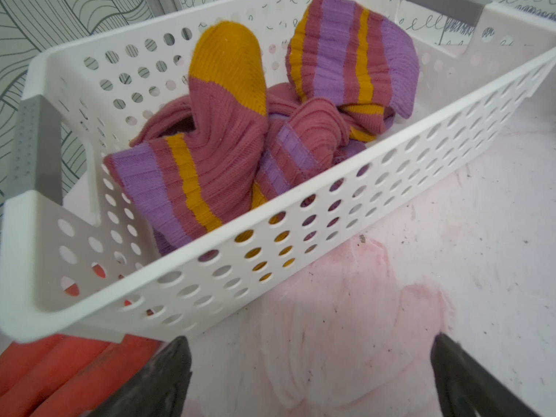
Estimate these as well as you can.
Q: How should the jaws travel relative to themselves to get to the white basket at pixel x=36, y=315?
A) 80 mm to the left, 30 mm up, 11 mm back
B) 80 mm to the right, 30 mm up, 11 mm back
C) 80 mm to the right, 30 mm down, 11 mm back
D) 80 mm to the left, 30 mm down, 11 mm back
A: A
